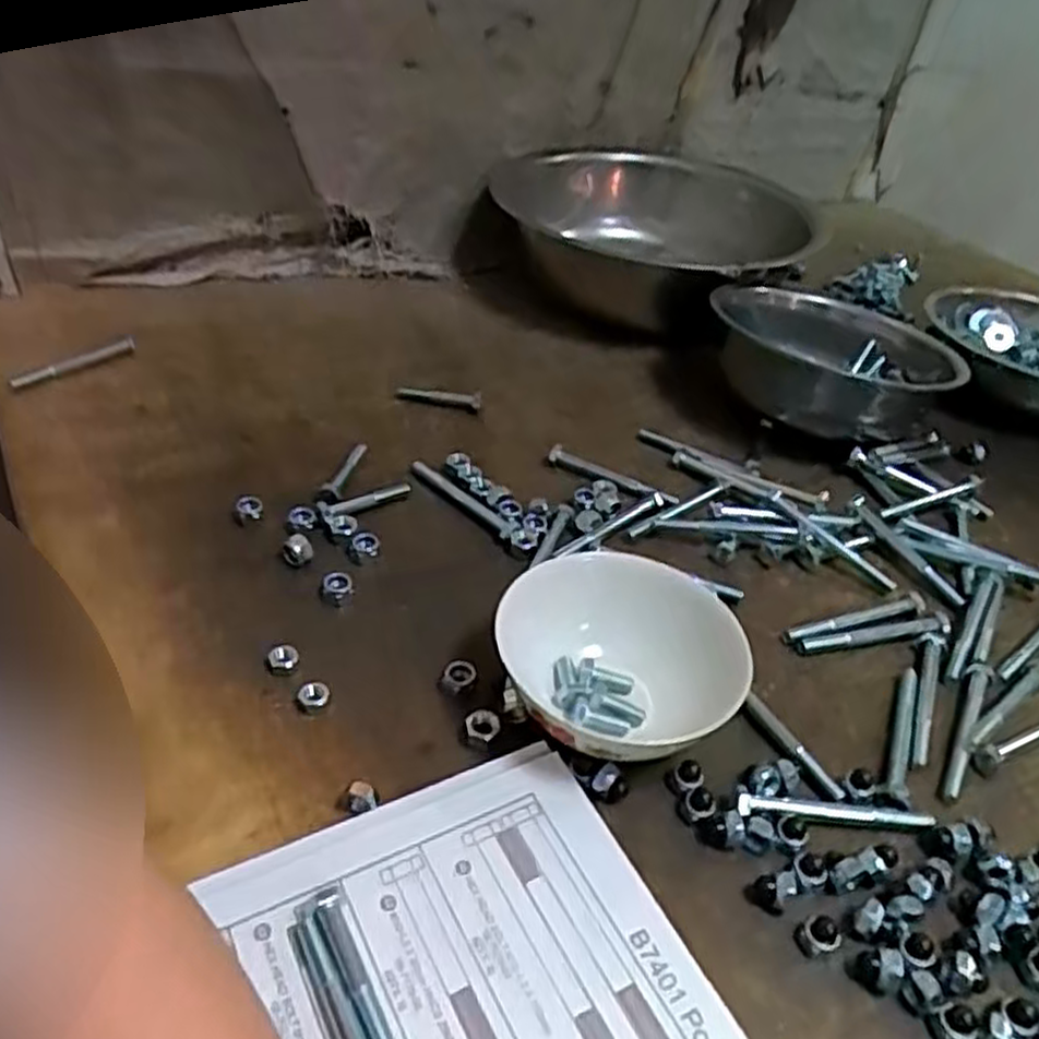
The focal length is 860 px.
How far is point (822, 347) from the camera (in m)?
0.729
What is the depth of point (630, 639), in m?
0.426
